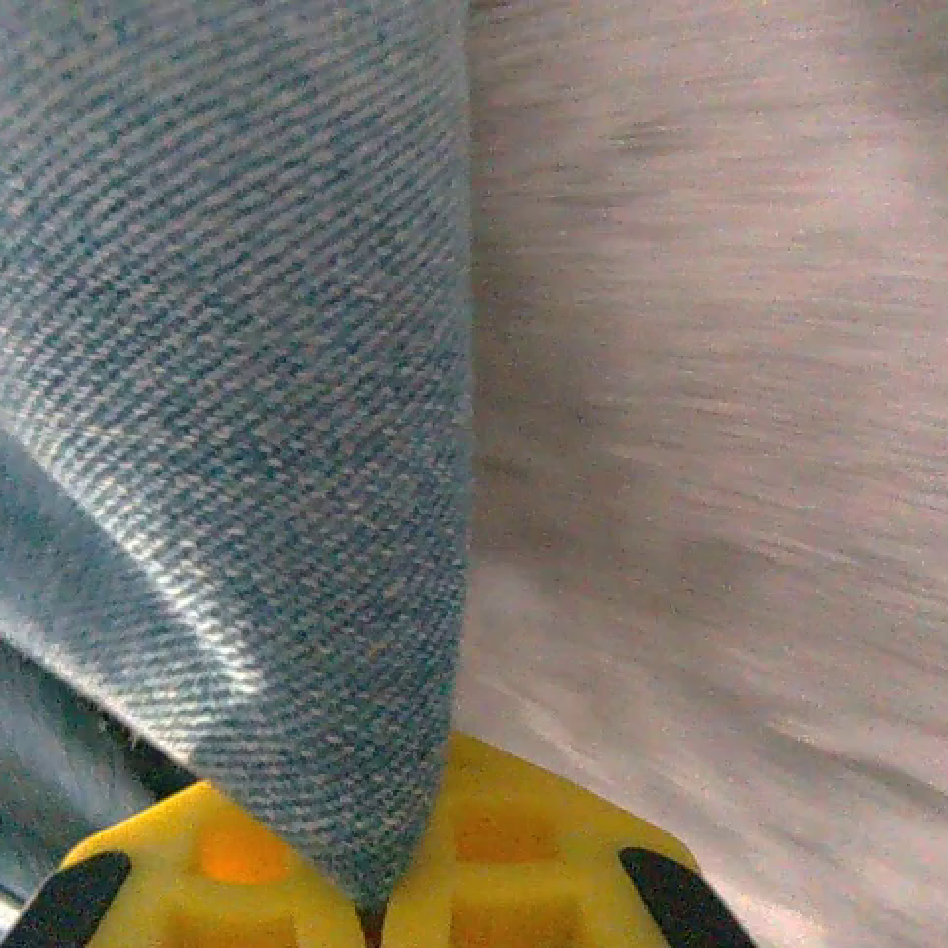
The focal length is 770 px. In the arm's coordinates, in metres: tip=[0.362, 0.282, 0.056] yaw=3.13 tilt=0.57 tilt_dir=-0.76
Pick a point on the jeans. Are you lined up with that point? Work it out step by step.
Jeans: at (99, 311)
Spot straight below the gripper: (466, 677)
Gap right in the image ≈ -0.014 m
Gap up in the image ≈ 0.052 m
Image right, in the arm's axes = (cos(yaw), sin(yaw)) = (cos(3.13), sin(3.13)) = (-1.000, 0.012)
Image up, in the arm's axes = (-sin(yaw), cos(yaw)) = (-0.012, -1.000)
Move = gap right · image right + gap up · image up = -0.014 · (-1.000, 0.012) + 0.052 · (-0.012, -1.000) = (0.013, -0.052) m
Target = tip + move = (0.362, 0.282) + (0.013, -0.052) = (0.375, 0.230) m
Distance to move = √(0.013² + (-0.052)²) = 0.054 m
Lined up (within 0.02 m)? 0.054 ≥ 0.02, so no
